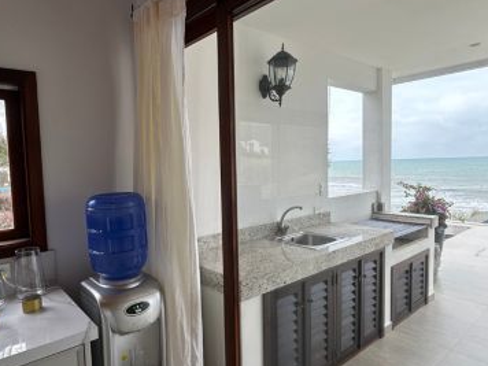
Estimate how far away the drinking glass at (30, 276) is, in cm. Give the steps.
Endpoints: (26, 247), (32, 313)
Real size: about 31.1 cm
Size in the image = sqrt((32 - 26)^2 + (313 - 247)^2) = 66 px
Focal length: about 330 px
Depth = focal length * real size / size in the image = 330 * 31.1 / 66 = 155.5 cm
